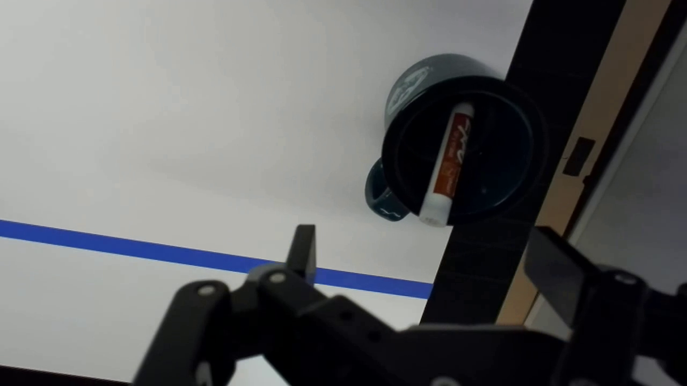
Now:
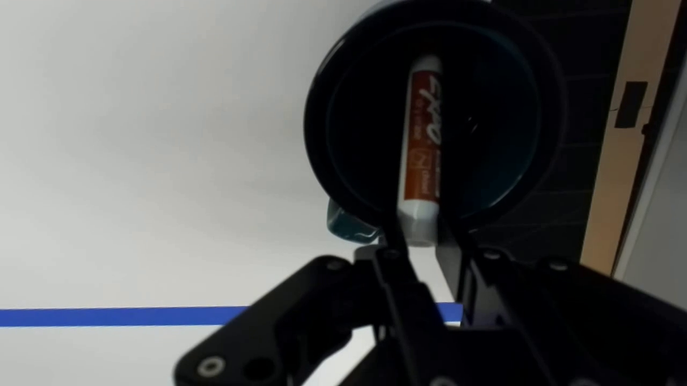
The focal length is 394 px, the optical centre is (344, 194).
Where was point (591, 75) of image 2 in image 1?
[559, 137]
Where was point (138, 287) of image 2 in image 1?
[178, 229]
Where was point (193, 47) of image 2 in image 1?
[290, 56]
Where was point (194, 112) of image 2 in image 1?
[274, 102]
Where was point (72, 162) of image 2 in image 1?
[161, 119]
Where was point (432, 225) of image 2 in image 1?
[447, 214]
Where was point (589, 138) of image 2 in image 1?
[549, 179]
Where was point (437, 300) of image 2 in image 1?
[415, 280]
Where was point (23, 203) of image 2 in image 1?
[105, 143]
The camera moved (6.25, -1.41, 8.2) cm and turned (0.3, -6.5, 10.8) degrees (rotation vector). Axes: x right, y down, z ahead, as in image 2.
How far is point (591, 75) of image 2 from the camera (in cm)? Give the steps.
Match in image 1: (559, 137)
Lens distortion: small
Corrected for the turn = (559, 137) rotated by (-0.3, 6.5, -10.8) degrees = (605, 89)
Shift in x = 605 - 591 = 14 px
Pixels from centre = 605 - 344 = 261 px
Depth = (focal length × move right - pixels from centre × move ahead) / shift = (394 × 6.25 - 261 × 8.2) / 14 = (2462.5 - 2140.2) / 14 = 322.3 / 14 = 23.0 cm
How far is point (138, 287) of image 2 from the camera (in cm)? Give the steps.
Match in image 1: (178, 229)
Lens distortion: small
Corrected for the turn = (178, 229) rotated by (-0.3, 6.5, -10.8) degrees = (237, 255)
Shift in x = 237 - 138 = 99 px
Pixels from centre = 237 - 344 = -107 px
Depth = (focal length × move right - pixels from centre × move ahead) / shift = (394 × 6.25 - (-107) × 8.2) / 99 = (2462.5 - (-877.4)) / 99 = 3339.9 / 99 = 33.7 cm
